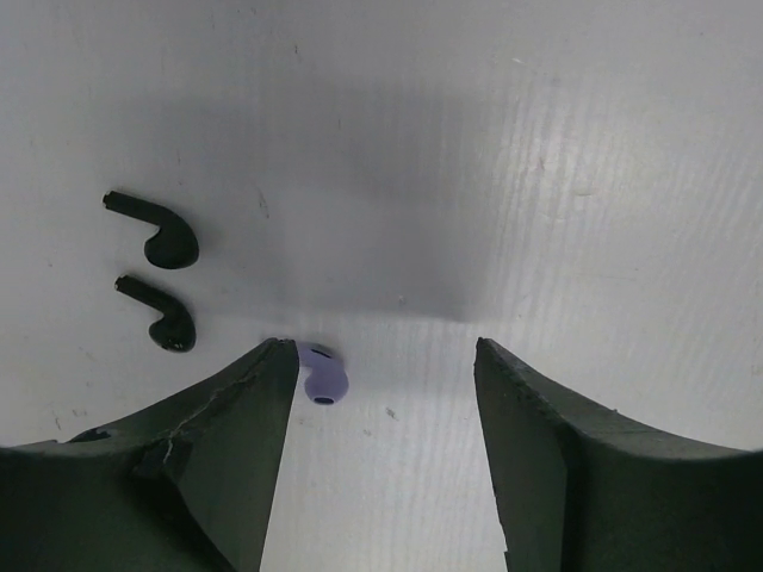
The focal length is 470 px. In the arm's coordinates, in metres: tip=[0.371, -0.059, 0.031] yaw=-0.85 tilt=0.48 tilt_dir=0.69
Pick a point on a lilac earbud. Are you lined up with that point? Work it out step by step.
Lilac earbud: pixel (327, 384)
Spot straight below the gripper: (382, 325)
Offset right in the image ≈ -0.019 m
Offset up in the image ≈ -0.018 m
Image right, in the arm's axes = (cos(yaw), sin(yaw)) = (cos(-0.85), sin(-0.85)) = (0.660, -0.751)
Image up, in the arm's axes = (-sin(yaw), cos(yaw)) = (0.751, 0.660)
Move = offset right × image right + offset up × image up = -0.019 × (0.660, -0.751) + (-0.018) × (0.751, 0.660) = (-0.026, 0.002) m
Goal = tip + move = (0.371, -0.059) + (-0.026, 0.002) = (0.345, -0.057) m
Distance to move = √((-0.026)² + 0.002²) = 0.026 m
Lined up (within 0.02 m)? 0.026 ≥ 0.02, so no
